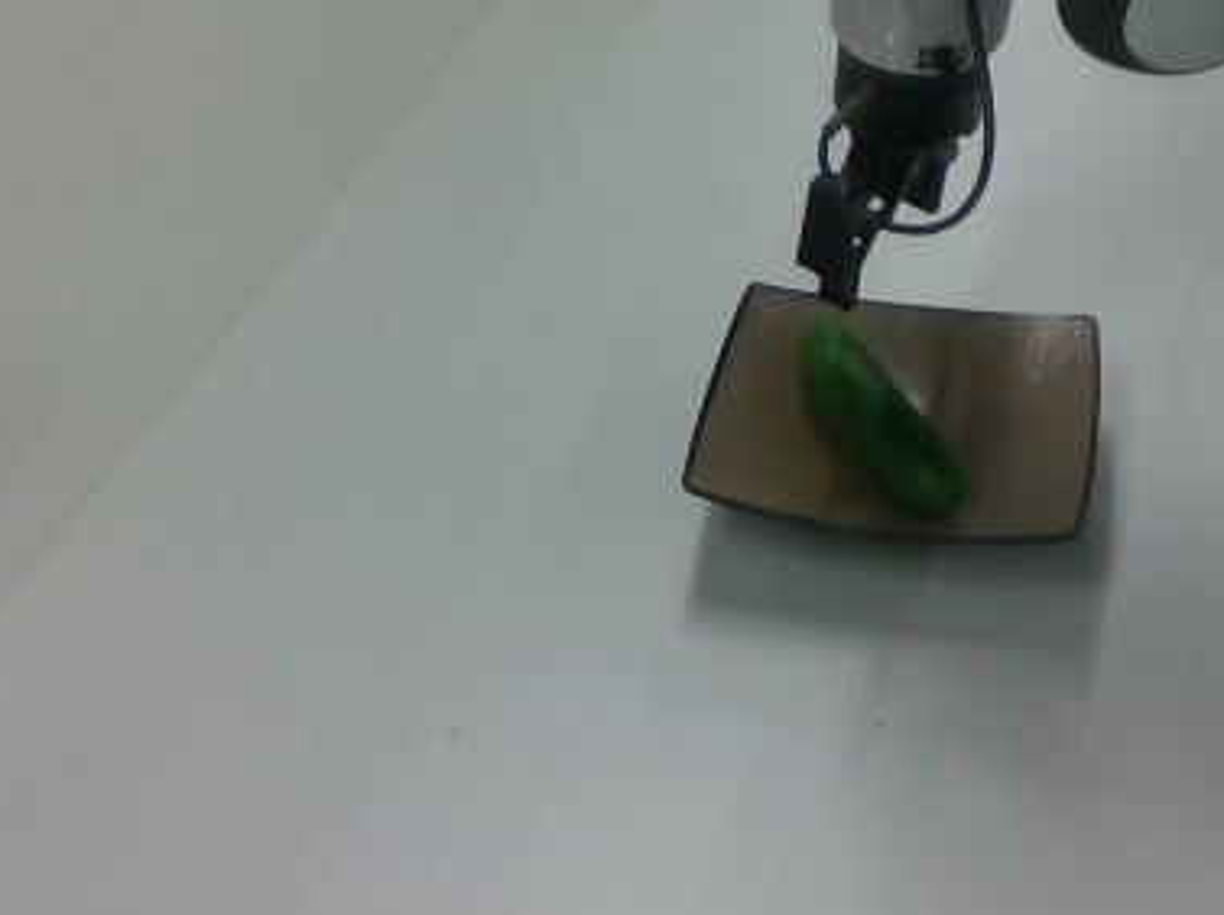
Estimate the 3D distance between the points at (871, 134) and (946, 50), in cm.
7.4
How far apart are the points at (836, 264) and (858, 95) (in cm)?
9.1
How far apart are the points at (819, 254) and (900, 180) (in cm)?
5.7
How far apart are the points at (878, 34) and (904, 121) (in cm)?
6.0
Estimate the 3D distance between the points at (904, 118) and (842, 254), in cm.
8.0
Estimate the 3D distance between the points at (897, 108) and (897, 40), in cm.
4.9
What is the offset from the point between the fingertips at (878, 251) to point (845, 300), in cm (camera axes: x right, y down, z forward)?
-2.4, 2.9, -3.2
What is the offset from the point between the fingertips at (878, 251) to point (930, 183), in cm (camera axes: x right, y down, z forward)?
3.0, -3.9, 0.3
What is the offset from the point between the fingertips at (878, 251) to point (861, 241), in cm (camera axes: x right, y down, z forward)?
-2.2, 0.0, -7.0
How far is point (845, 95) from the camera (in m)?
1.01
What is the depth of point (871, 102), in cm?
99.9
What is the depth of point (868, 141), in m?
1.02
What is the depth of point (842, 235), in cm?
102.7
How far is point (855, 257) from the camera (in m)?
1.06
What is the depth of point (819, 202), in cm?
102.4
